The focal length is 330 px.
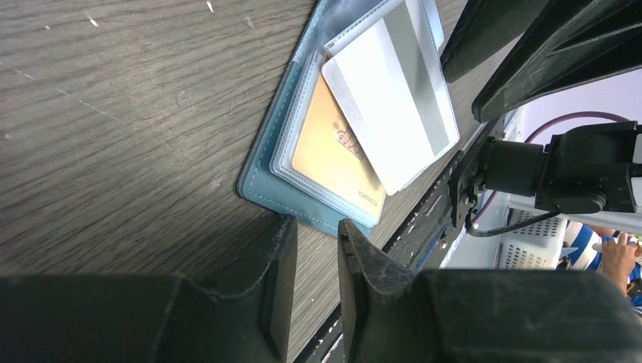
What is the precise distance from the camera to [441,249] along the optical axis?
13.74 inches

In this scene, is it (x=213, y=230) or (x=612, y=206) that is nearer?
(x=213, y=230)

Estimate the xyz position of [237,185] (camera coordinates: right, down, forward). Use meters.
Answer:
(-0.031, 0.001, 0.123)

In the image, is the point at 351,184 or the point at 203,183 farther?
the point at 351,184

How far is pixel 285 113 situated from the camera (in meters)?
0.131

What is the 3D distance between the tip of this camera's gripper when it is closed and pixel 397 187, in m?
0.059

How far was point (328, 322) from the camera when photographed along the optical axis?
0.203 m

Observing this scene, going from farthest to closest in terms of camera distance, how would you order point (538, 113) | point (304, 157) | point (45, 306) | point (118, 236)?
point (538, 113) → point (304, 157) → point (118, 236) → point (45, 306)

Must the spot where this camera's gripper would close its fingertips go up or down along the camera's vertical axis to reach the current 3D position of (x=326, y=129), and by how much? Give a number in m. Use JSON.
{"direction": "up", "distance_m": 0.041}

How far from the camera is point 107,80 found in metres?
0.084

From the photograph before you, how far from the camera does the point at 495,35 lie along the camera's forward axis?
160 mm

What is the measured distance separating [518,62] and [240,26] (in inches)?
4.25

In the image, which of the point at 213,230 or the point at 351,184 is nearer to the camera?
the point at 213,230

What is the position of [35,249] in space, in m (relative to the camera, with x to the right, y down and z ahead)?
(-0.070, 0.016, 0.079)

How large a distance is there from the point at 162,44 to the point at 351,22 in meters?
0.085

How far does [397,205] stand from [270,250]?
16.4cm

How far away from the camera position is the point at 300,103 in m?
0.130

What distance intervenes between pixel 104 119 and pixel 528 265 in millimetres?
825

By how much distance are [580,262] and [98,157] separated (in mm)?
1615

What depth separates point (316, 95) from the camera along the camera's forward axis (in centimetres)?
13.6

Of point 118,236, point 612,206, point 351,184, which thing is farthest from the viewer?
point 612,206

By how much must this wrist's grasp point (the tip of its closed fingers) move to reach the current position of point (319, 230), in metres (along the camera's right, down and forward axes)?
(0.002, 0.007, 0.024)

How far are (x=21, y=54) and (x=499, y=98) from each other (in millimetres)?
158

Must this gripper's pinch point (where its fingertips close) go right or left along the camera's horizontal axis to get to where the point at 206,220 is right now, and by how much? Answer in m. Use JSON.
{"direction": "left", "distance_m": 0.038}

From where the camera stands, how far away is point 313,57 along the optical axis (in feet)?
0.440

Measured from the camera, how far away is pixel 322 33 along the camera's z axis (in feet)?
0.452

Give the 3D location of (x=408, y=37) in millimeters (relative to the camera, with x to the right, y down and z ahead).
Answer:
(40, -67, 150)
